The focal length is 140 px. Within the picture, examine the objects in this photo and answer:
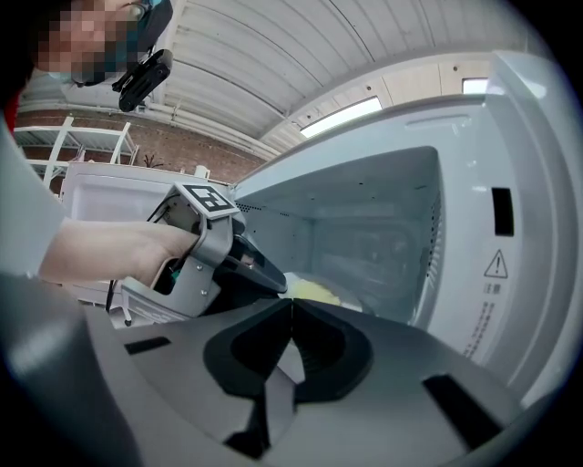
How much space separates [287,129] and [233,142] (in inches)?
41.26

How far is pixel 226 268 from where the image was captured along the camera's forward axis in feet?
0.425

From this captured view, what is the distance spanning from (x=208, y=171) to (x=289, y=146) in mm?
1915

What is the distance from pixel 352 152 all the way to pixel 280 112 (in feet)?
8.450

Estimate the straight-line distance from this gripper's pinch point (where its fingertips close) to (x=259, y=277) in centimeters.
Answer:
5.2

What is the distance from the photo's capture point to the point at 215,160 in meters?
2.190

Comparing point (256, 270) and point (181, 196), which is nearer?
point (181, 196)

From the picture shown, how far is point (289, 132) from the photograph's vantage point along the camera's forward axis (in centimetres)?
236.6

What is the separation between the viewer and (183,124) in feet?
5.092

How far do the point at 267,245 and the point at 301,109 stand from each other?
85.16 inches

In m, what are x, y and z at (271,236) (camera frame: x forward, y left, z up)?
(0.334, 0.045, -0.017)

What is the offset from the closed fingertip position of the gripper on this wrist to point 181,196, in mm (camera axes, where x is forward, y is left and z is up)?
(6, 100, 86)

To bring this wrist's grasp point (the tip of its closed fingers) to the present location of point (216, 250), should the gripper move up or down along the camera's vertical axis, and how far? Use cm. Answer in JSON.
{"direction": "up", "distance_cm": 3.6}

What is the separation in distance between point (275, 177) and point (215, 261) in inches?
4.13

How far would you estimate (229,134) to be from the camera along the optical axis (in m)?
2.006

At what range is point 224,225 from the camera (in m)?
0.127

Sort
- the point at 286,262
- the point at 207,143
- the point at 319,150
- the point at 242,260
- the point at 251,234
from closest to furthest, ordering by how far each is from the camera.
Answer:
1. the point at 319,150
2. the point at 242,260
3. the point at 251,234
4. the point at 286,262
5. the point at 207,143

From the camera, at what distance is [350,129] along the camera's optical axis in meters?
0.083

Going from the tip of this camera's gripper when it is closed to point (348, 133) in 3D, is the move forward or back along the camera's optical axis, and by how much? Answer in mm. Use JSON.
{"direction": "back", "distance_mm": 22}

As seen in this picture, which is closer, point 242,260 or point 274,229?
point 242,260

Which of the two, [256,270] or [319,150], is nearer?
[319,150]

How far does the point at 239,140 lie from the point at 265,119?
0.609 m

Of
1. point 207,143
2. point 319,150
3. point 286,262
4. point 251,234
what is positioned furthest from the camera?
point 207,143

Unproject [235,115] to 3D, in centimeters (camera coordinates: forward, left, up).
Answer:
(194.5, 98.2, 205.8)

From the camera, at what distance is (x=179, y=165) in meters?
1.796

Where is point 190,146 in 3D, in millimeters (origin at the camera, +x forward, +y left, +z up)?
(1865, 1735, 1457)

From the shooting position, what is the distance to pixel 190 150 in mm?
1879
